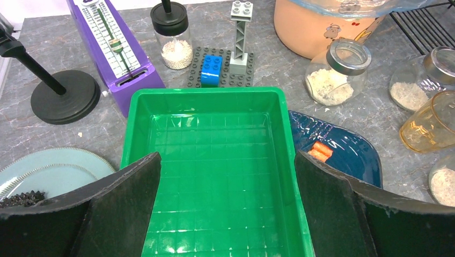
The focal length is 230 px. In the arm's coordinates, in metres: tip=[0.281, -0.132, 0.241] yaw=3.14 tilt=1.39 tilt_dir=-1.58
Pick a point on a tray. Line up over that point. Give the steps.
Tray: pixel (228, 213)
Going straight down, the gripper lands at: (223, 215)
Offset right in the image ≈ 0.007 m
Offset up in the image ≈ 0.003 m
Image right, in the arm's axes = (cos(yaw), sin(yaw)) = (cos(3.14), sin(3.14)) = (-1.000, 0.002)
Image up, in the arm's axes = (-sin(yaw), cos(yaw)) = (-0.002, -1.000)
Move = offset right × image right + offset up × image up = 0.007 × (-1.000, 0.002) + 0.003 × (-0.002, -1.000) = (-0.007, -0.003) m
Goal = tip + move = (0.281, -0.132) + (-0.007, -0.003) = (0.274, -0.135) m
Distance to move = √((-0.007)² + (-0.003)²) = 0.008 m
Lined up before moving (within 0.02 m)? 0.008 < 0.02, so yes
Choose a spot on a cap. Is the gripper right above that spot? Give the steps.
Cap: pixel (348, 55)
Going straight down, the gripper lands at: (223, 215)
Offset right in the image ≈ 0.198 m
Offset up in the image ≈ 0.228 m
Image right, in the arm's axes = (cos(yaw), sin(yaw)) = (cos(3.14), sin(3.14)) = (-1.000, 0.002)
Image up, in the arm's axes = (-sin(yaw), cos(yaw)) = (-0.002, -1.000)
Move = offset right × image right + offset up × image up = 0.198 × (-1.000, 0.002) + 0.228 × (-0.002, -1.000) = (-0.198, -0.228) m
Goal = tip + move = (0.281, -0.132) + (-0.198, -0.228) = (0.083, -0.360) m
Distance to move = √((-0.198)² + (-0.228)²) = 0.302 m
Lined up (within 0.02 m)? 0.302 ≥ 0.02, so no
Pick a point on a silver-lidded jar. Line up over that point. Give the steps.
Silver-lidded jar: pixel (337, 74)
Going straight down, the gripper lands at: (223, 215)
Offset right in the image ≈ 0.182 m
Offset up in the image ≈ 0.204 m
Image right, in the arm's axes = (cos(yaw), sin(yaw)) = (cos(3.14), sin(3.14)) = (-1.000, 0.002)
Image up, in the arm's axes = (-sin(yaw), cos(yaw)) = (-0.002, -1.000)
Move = offset right × image right + offset up × image up = 0.182 × (-1.000, 0.002) + 0.204 × (-0.002, -1.000) = (-0.182, -0.204) m
Goal = tip + move = (0.281, -0.132) + (-0.182, -0.204) = (0.099, -0.336) m
Distance to move = √((-0.182)² + (-0.204)²) = 0.273 m
Lined up before moving (within 0.02 m)? 0.273 ≥ 0.02, so no
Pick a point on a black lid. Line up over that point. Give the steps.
Black lid: pixel (169, 22)
Going straight down, the gripper lands at: (223, 215)
Offset right in the image ≈ -0.094 m
Offset up in the image ≈ 0.286 m
Image right, in the arm's axes = (cos(yaw), sin(yaw)) = (cos(3.14), sin(3.14)) = (-1.000, 0.002)
Image up, in the arm's axes = (-sin(yaw), cos(yaw)) = (-0.002, -1.000)
Move = offset right × image right + offset up × image up = -0.094 × (-1.000, 0.002) + 0.286 × (-0.002, -1.000) = (0.093, -0.286) m
Goal = tip + move = (0.281, -0.132) + (0.093, -0.286) = (0.374, -0.418) m
Distance to move = √(0.093² + (-0.286)²) = 0.301 m
Lined up before moving (within 0.02 m)? 0.301 ≥ 0.02, so no
